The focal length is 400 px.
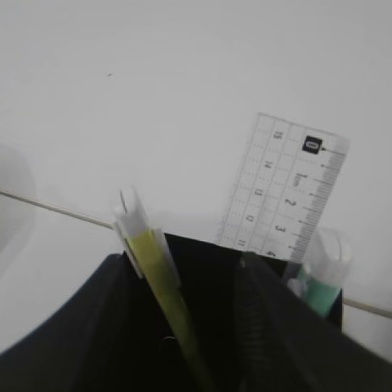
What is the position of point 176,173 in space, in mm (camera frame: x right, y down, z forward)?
(-15, -17, 308)

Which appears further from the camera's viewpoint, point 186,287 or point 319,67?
point 319,67

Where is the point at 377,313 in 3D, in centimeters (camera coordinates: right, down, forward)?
(9.9, 6.4, 22.7)

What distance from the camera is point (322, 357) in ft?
0.23

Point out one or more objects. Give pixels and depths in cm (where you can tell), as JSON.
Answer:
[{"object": "clear ruler", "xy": [284, 190]}, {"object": "yellow-bodied knife", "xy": [162, 279], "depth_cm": 14.1}]

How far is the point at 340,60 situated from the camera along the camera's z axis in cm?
39.3

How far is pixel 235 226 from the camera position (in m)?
0.14

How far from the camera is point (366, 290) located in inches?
9.32

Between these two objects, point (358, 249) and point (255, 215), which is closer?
point (255, 215)

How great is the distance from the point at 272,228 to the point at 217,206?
0.15 meters

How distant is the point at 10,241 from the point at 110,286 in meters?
0.21

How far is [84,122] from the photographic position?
358mm

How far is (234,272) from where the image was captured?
0.14m

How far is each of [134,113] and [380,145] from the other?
0.676ft

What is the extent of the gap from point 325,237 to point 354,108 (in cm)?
25.9

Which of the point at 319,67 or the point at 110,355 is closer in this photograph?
the point at 110,355

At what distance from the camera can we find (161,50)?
432 millimetres

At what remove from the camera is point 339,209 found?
0.28m
